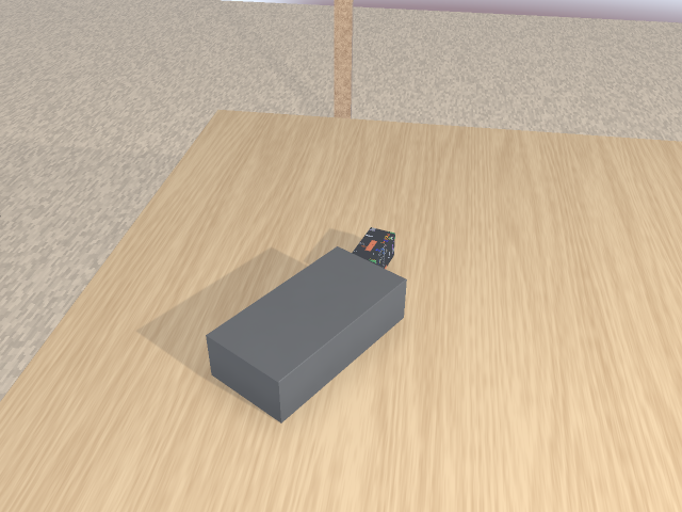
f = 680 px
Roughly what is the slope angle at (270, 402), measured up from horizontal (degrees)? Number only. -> 90
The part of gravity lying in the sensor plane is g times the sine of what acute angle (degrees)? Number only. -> 55
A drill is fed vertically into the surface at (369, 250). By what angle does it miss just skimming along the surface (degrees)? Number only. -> 90
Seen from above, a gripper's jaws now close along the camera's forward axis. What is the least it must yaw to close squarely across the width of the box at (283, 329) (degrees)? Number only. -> 50
